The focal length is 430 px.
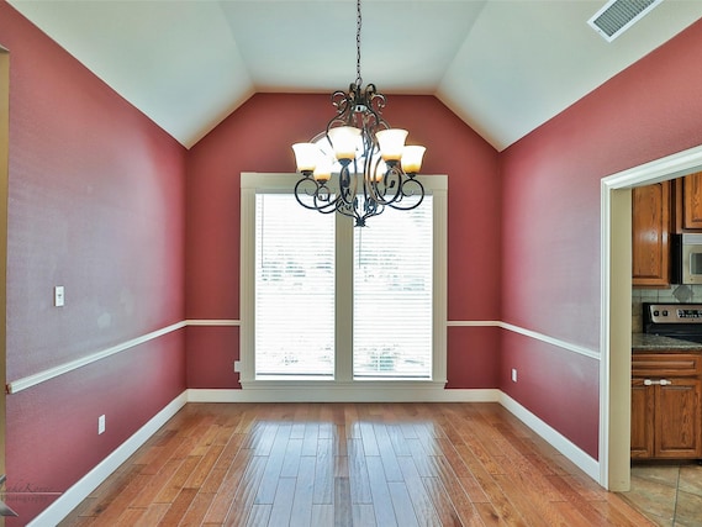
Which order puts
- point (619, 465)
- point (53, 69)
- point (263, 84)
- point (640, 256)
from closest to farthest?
1. point (53, 69)
2. point (619, 465)
3. point (640, 256)
4. point (263, 84)

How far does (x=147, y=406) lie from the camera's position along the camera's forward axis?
3.58 m

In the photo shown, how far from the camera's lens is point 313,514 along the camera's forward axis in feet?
8.19

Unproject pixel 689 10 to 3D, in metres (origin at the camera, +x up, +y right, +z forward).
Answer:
(1.22, 1.63, 2.06)

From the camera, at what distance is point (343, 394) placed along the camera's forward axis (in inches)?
177

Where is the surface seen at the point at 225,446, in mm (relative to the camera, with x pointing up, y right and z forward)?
(-1451, -999, 3419)

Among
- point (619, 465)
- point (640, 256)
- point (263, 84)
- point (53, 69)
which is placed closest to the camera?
point (53, 69)

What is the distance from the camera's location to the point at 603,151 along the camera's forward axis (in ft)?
9.38

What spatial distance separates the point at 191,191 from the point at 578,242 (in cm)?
363

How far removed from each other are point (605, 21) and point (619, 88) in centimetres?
49

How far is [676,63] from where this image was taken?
2.22 metres

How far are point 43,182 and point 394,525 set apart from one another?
264 centimetres

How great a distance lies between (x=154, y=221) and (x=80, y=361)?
1.48m

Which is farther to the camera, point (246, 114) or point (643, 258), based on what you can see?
point (246, 114)

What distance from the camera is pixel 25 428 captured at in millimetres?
2139

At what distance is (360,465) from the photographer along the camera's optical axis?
3.09 m

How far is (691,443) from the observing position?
308 cm

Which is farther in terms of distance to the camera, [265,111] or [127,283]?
[265,111]

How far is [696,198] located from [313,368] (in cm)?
363

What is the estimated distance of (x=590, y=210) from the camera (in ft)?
9.89

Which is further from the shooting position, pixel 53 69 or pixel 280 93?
pixel 280 93

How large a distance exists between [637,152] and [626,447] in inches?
74.2

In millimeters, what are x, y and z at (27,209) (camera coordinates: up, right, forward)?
(268, -1596, 2133)
